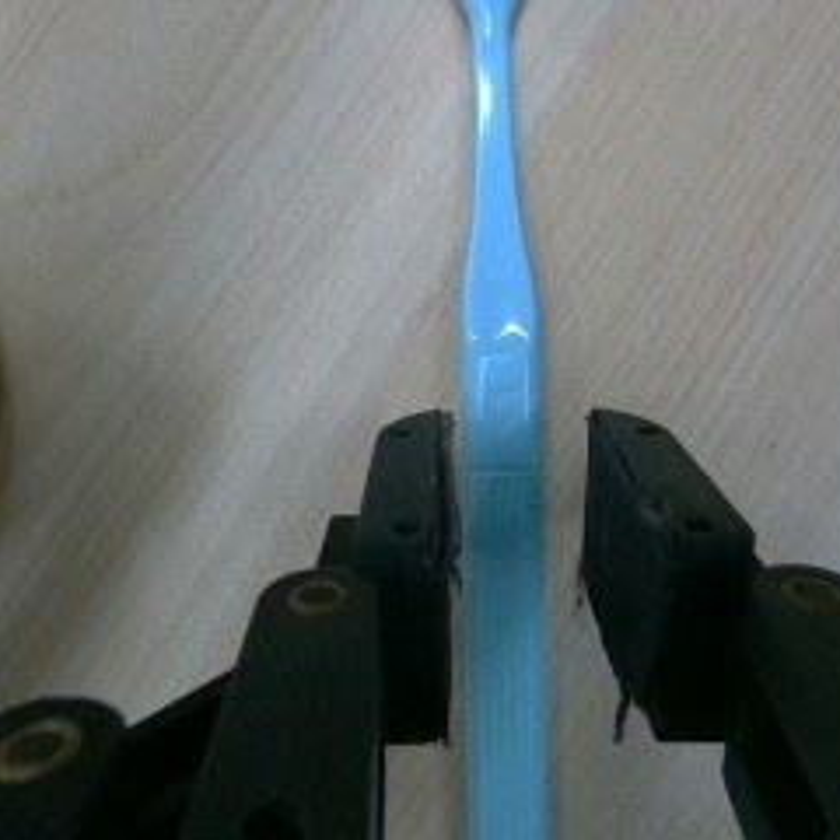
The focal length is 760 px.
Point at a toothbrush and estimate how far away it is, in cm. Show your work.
Pixel: (505, 740)
Endpoints: (460, 420), (540, 419)
Size in pixels = √((540 - 460)² + (420 - 419)²) = 80 px
Real size ≈ 1.2 cm
Depth = focal length × real size / size in pixels = 760 × 1.2 / 80 = 11.4 cm
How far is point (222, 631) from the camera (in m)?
0.120
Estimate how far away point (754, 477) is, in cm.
11.8
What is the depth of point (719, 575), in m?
0.070
